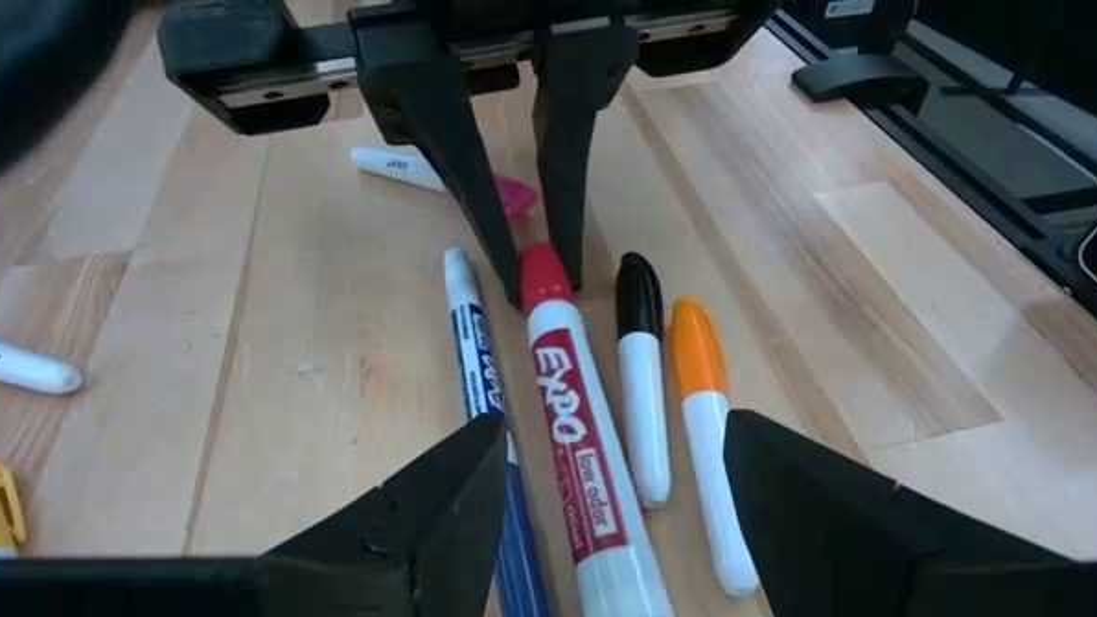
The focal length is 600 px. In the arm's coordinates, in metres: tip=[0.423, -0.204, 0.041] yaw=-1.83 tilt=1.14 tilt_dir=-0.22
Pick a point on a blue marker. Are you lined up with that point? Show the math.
Blue marker: pixel (519, 581)
Where the gripper would land if lowered straight down: (624, 521)
Offset right in the picture ~ -0.023 m
Offset up in the picture ~ -0.009 m
Picture right, in the arm's axes = (cos(yaw), sin(yaw)) = (cos(-1.83), sin(-1.83)) = (-0.256, -0.967)
Picture up, in the arm's axes = (-sin(yaw), cos(yaw)) = (0.967, -0.256)
Move = offset right * picture right + offset up * picture up = -0.023 * (-0.256, -0.967) + (-0.009) * (0.967, -0.256) = (-0.003, 0.025) m
Goal = tip + move = (0.423, -0.204) + (-0.003, 0.025) = (0.420, -0.179) m
Distance to move = sqrt((-0.003)**2 + 0.025**2) = 0.025 m
Lined up (within 0.02 m)? 0.025 >= 0.02, so no
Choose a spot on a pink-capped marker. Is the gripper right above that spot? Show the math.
Pink-capped marker: pixel (402, 166)
Where the gripper would land if lowered straight down: (624, 521)
Offset right in the picture ~ -0.080 m
Offset up in the picture ~ 0.159 m
Picture right, in the arm's axes = (cos(yaw), sin(yaw)) = (cos(-1.83), sin(-1.83)) = (-0.256, -0.967)
Picture up, in the arm's axes = (-sin(yaw), cos(yaw)) = (0.967, -0.256)
Move = offset right * picture right + offset up * picture up = -0.080 * (-0.256, -0.967) + 0.159 * (0.967, -0.256) = (0.174, 0.037) m
Goal = tip + move = (0.423, -0.204) + (0.174, 0.037) = (0.597, -0.167) m
Distance to move = sqrt(0.174**2 + 0.037**2) = 0.178 m
Lined up (within 0.02 m)? 0.178 >= 0.02, so no
